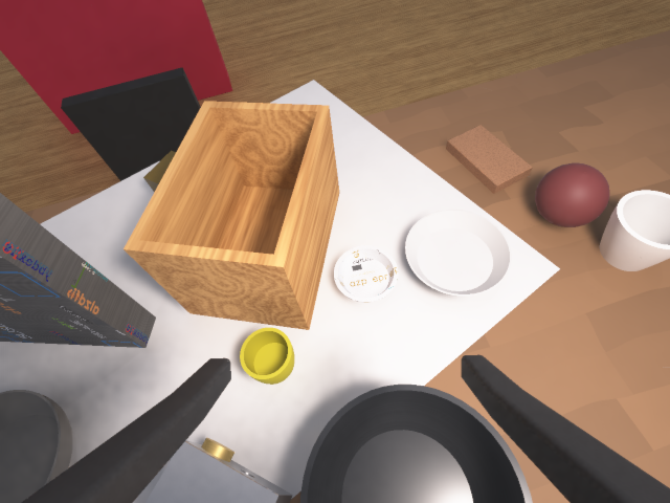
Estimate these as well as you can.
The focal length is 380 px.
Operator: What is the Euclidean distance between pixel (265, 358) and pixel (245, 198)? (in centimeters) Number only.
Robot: 17.3
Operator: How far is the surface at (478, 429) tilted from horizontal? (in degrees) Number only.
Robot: 85
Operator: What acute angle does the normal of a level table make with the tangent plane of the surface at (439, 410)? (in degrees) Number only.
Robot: 10
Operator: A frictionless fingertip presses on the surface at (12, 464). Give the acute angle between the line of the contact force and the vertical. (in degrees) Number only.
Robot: 0
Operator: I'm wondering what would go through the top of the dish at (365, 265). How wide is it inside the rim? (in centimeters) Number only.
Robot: 4.9
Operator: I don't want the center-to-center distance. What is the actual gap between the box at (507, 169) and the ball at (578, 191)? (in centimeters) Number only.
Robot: 2.6
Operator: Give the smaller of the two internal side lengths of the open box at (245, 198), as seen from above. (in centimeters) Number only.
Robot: 9.5
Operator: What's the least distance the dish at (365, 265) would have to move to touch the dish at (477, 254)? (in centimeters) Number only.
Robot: 1.1
